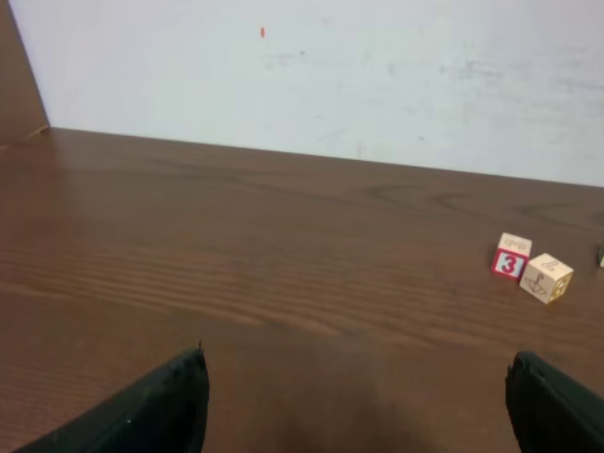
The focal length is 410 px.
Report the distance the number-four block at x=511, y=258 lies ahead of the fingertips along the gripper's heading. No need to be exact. 10 in more.
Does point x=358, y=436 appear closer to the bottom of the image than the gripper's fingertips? Yes.
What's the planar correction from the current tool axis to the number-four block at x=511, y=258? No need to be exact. It's 6 in right and 5 in down.
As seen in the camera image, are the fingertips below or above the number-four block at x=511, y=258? In the camera image, the fingertips are below the number-four block at x=511, y=258.
